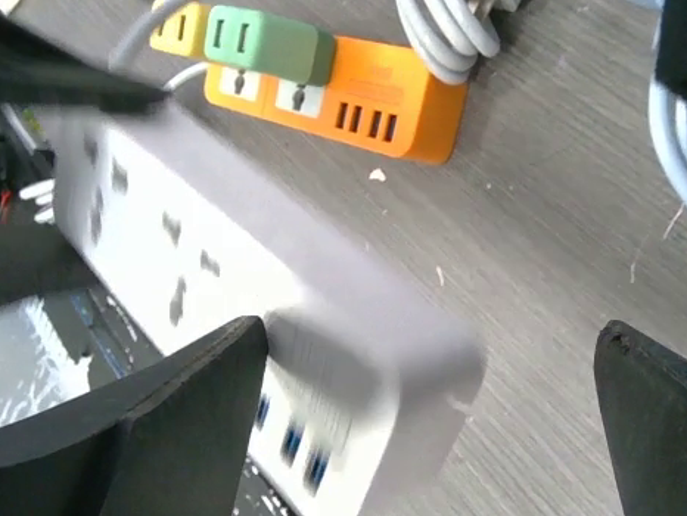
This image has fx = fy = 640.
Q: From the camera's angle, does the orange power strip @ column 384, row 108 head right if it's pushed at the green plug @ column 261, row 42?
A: no
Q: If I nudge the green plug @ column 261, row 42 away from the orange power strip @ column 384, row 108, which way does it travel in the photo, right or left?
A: left
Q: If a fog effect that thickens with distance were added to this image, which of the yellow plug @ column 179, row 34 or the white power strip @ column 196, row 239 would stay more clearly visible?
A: the white power strip
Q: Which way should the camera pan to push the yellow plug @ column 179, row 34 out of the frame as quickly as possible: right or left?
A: right
